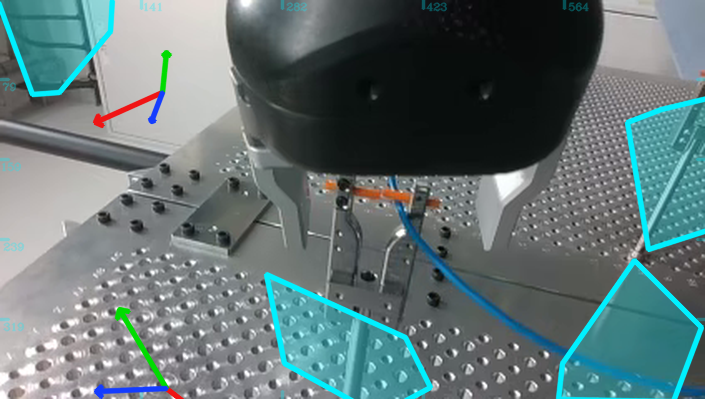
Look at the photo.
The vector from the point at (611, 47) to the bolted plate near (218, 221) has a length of 1.301 m.
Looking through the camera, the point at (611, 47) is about 1.350 m away.
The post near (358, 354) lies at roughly 0.220 m from the camera.
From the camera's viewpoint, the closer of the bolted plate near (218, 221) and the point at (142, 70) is the bolted plate near (218, 221).
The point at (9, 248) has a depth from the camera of 1.434 m.
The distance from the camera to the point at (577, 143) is 0.640 m.
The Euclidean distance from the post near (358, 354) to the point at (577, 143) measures 0.525 m.
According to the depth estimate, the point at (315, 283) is 0.376 m from the camera.
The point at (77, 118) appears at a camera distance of 2.067 m.
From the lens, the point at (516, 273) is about 0.410 m away.
